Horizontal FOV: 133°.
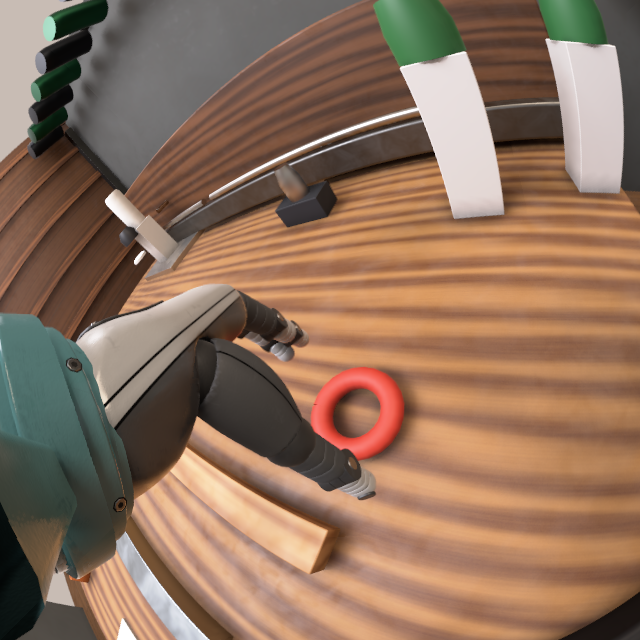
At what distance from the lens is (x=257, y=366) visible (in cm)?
8.8

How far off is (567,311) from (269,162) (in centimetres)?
80.3

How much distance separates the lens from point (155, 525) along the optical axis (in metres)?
0.335

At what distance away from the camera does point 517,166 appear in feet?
1.310

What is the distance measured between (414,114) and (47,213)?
262.1 centimetres

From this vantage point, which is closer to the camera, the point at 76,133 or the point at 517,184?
the point at 517,184

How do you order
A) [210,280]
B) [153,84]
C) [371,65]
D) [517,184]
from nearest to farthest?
[517,184], [371,65], [210,280], [153,84]

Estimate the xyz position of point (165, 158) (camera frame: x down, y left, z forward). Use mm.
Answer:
(-698, 668, 922)

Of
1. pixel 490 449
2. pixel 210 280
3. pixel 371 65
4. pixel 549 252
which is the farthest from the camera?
pixel 210 280

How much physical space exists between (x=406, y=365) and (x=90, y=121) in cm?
271.4

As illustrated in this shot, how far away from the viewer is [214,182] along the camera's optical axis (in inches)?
38.93

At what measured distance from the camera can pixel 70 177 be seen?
145.2 cm

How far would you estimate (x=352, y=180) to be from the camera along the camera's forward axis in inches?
26.91

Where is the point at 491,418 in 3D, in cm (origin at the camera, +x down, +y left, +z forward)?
(9.7, -17.0, 22.5)

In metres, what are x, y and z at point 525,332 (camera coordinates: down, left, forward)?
(0.014, -0.231, 0.250)

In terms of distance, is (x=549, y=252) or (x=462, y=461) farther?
(x=549, y=252)

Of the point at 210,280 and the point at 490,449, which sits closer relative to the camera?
the point at 490,449

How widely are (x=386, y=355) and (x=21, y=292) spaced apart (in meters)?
2.569

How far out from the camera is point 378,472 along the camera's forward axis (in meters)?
0.253

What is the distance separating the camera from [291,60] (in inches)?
19.78

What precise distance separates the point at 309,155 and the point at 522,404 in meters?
0.741

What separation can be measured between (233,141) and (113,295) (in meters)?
1.927

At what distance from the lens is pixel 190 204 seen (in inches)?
45.24
